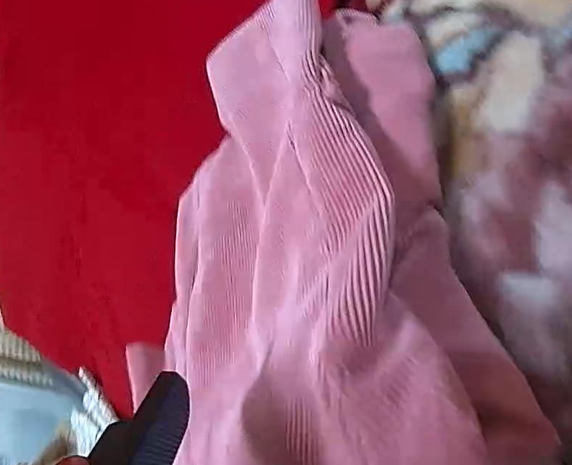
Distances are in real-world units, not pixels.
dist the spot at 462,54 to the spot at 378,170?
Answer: 7.9 centimeters.
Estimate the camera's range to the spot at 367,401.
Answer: 9.7 centimeters.
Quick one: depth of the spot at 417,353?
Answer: 9.6 centimeters.
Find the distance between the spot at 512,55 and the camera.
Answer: 13.0 centimeters.
